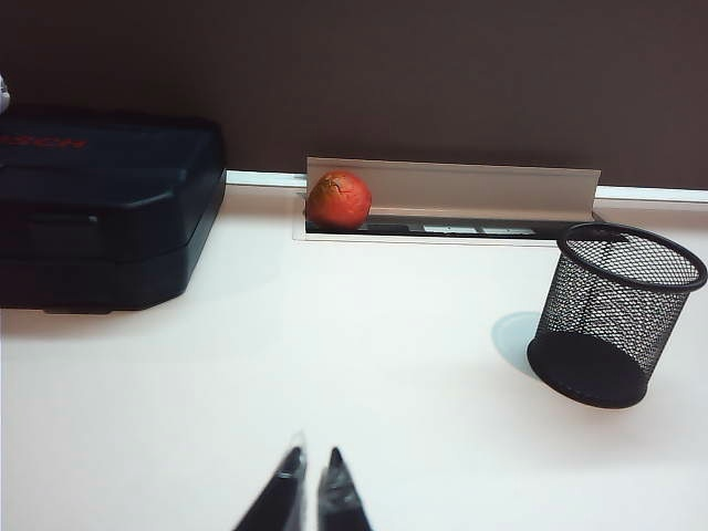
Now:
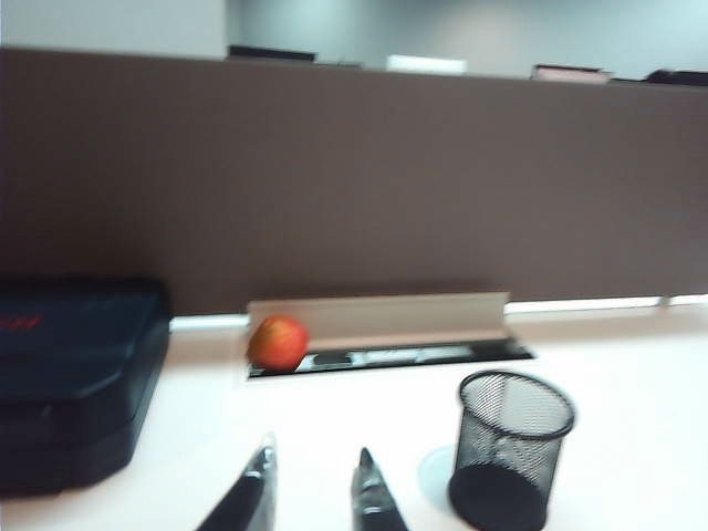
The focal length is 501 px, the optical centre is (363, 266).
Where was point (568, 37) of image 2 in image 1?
out of view
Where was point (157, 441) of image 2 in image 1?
[211, 279]
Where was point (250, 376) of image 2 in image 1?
[308, 231]
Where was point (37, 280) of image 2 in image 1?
[87, 111]
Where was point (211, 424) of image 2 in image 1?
[268, 269]
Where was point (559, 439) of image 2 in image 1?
[686, 294]
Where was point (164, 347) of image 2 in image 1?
[218, 195]
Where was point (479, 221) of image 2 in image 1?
[580, 80]
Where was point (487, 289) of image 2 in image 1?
[575, 166]
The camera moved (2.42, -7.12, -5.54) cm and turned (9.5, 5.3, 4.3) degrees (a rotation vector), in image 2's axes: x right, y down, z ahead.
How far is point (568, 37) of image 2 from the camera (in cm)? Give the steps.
In image 1: out of view, so can't triangulate
Estimated depth ≈ 402.8 cm
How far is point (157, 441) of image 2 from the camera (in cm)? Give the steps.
In image 1: (211, 279)
Lens distortion: small
With the camera's turn undone = (211, 279) rotated by (-9.5, -5.3, -4.3) degrees = (160, 379)
Shift in y = 379 − 441 = -62 px
Pixels from centre = 379 − 266 = 113 px
Depth = (focal length × move down − pixels from centre × move ahead) ÷ shift = (501 × (-7.12) − 113 × (-5.54)) ÷ (-62) = (-3567.12 − (-626.02)) ÷ (-62) = -2941.1 ÷ (-62) = 47.4 cm
